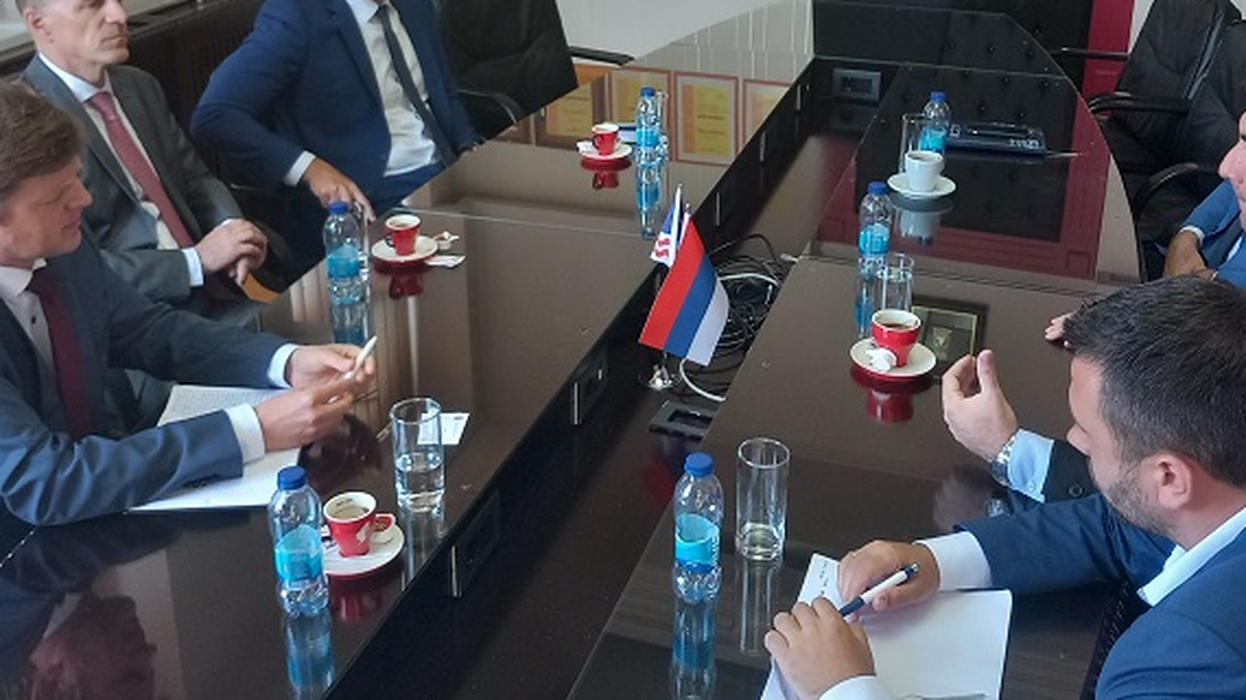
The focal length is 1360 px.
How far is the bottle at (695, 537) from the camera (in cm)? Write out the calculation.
Endpoints: (698, 452), (698, 603)
Real size ≈ 16.1 cm
Size in pixels = 603 - 452 = 151 px
Distance = focal length · real size / size in pixels = 1360 · 16.1 / 151 = 145.0 cm
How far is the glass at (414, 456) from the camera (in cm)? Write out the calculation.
Endpoints: (413, 397), (423, 513)
Real size ≈ 13.7 cm
Size in pixels = √((423 - 413)² + (513 - 397)²) = 116 px
Distance = focal length · real size / size in pixels = 1360 · 13.7 / 116 = 160.6 cm
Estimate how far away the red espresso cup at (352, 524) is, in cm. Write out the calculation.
Endpoints: (349, 491), (349, 557)
Real size ≈ 7.3 cm
Size in pixels = 557 - 491 = 66 px
Distance = focal length · real size / size in pixels = 1360 · 7.3 / 66 = 150.4 cm
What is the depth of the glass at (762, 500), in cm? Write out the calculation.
Endpoints: (763, 437), (760, 562)
Real size ≈ 13.6 cm
Size in pixels = √((763 - 760)² + (562 - 437)²) = 125 px
Distance = focal length · real size / size in pixels = 1360 · 13.6 / 125 = 148.0 cm
